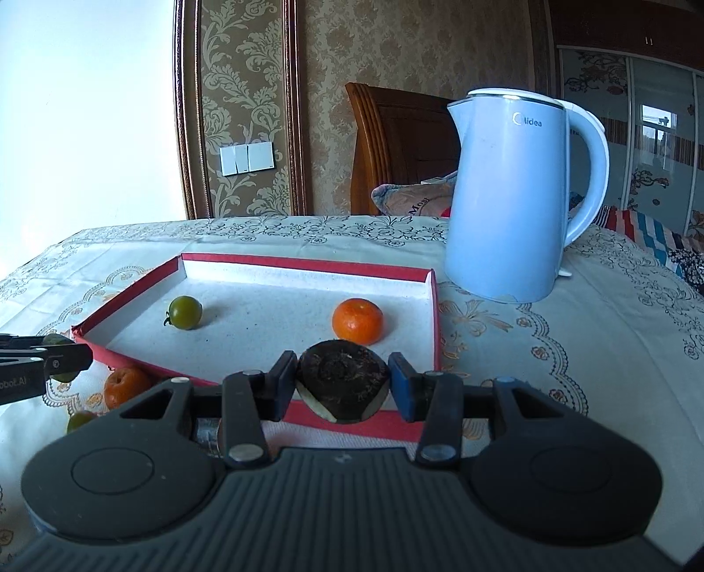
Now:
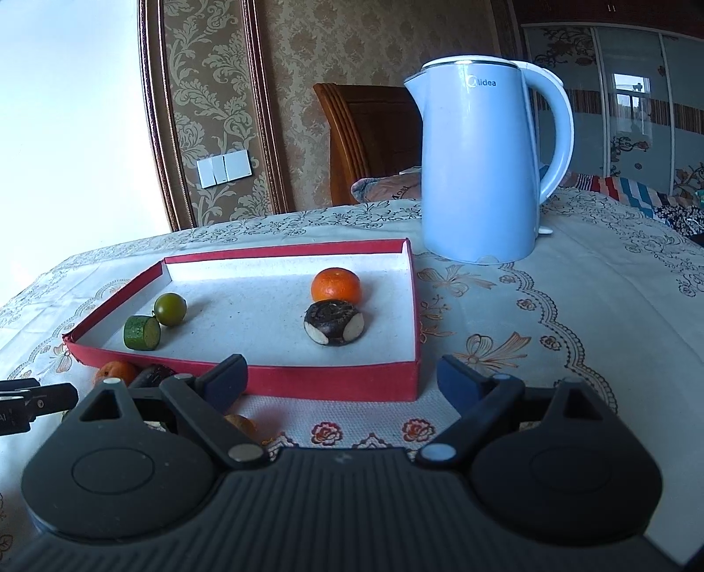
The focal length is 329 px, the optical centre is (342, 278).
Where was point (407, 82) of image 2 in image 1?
[451, 107]
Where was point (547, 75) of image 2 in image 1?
[589, 118]
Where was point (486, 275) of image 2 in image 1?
[504, 315]
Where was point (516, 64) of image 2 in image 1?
[562, 105]
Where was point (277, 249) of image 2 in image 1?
[300, 262]
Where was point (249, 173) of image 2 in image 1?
[271, 165]
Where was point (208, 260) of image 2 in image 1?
[227, 262]
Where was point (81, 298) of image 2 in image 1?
[90, 281]
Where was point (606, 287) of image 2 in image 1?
[616, 341]
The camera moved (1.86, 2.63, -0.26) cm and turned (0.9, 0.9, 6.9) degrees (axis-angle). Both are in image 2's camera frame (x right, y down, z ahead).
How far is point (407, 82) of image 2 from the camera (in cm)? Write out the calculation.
Same point in image 1: (451, 107)
Lens distortion: too large to triangulate
Depth by eye ≈ 33.1 cm
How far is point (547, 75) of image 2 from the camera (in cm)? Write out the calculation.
Same point in image 1: (589, 118)
Lens distortion: too large to triangulate
Depth by eye ≈ 27.2 cm
